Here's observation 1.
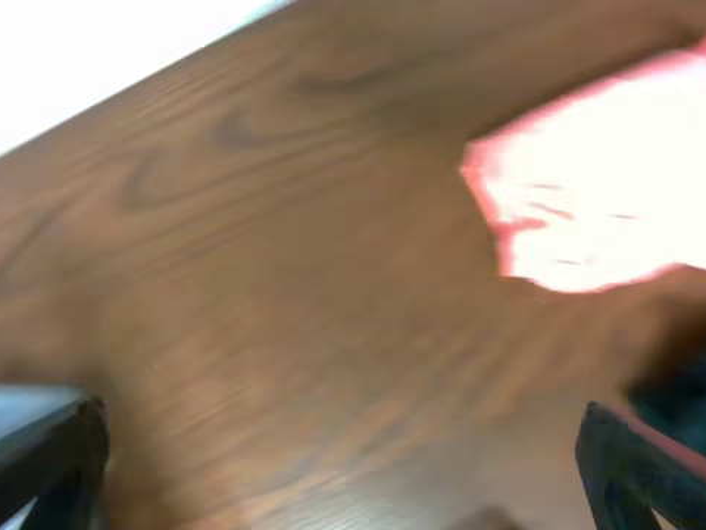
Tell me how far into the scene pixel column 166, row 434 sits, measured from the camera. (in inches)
13.5 inches

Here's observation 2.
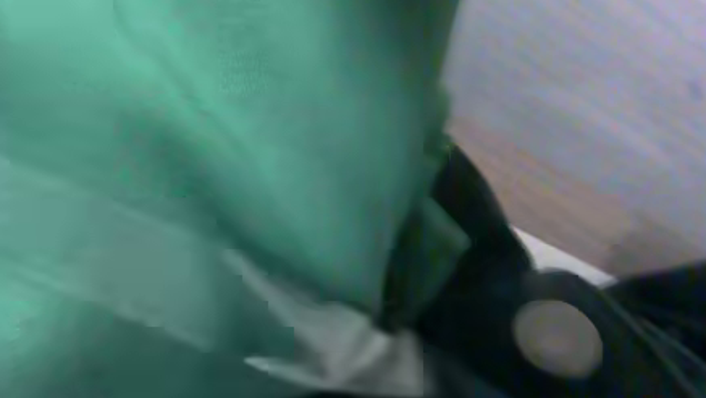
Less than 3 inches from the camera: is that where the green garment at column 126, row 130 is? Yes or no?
no

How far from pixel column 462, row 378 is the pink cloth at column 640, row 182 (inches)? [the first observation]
6.6 inches

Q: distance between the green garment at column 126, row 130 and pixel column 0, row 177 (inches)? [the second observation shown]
1.8 inches

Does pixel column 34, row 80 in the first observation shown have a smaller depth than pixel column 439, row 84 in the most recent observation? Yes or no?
no

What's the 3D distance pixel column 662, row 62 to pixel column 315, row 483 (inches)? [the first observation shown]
14.2 inches

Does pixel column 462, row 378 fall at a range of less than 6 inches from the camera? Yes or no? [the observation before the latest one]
no

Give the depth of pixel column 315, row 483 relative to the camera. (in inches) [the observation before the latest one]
12.9 inches

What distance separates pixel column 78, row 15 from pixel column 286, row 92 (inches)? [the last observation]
3.1 inches

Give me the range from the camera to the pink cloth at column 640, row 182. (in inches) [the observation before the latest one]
11.8 inches

